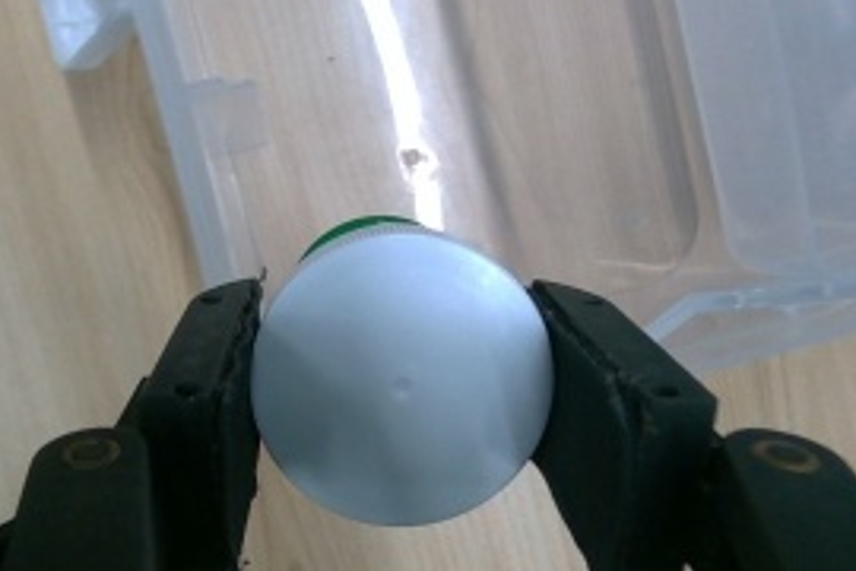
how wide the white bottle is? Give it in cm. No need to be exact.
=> 4 cm
